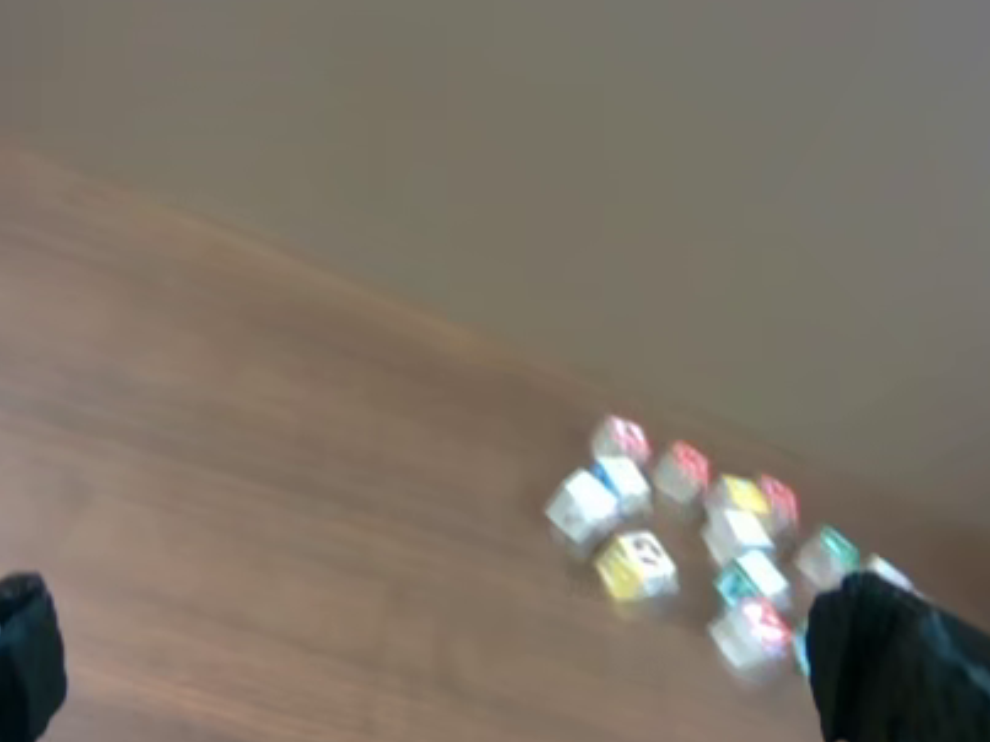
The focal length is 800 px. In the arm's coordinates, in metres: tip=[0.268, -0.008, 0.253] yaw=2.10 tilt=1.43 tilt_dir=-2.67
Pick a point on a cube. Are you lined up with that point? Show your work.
Cube: at (635, 563)
Going straight down, the gripper lands: below the image
Offset right in the image ≈ 0.228 m
Offset up in the image ≈ 0.258 m
Image right, in the arm's axes = (cos(yaw), sin(yaw)) = (cos(2.10), sin(2.10)) = (-0.505, 0.863)
Image up, in the arm's axes = (-sin(yaw), cos(yaw)) = (-0.863, -0.505)
Move = offset right × image right + offset up × image up = 0.228 × (-0.505, 0.863) + 0.258 × (-0.863, -0.505) = (-0.338, 0.066) m
Goal = tip + move = (0.268, -0.008) + (-0.338, 0.066) = (-0.070, 0.058) m
Length of the move = √((-0.338)² + 0.066²) = 0.344 m
Lined up (within 0.02 m)? 0.344 ≥ 0.02, so no
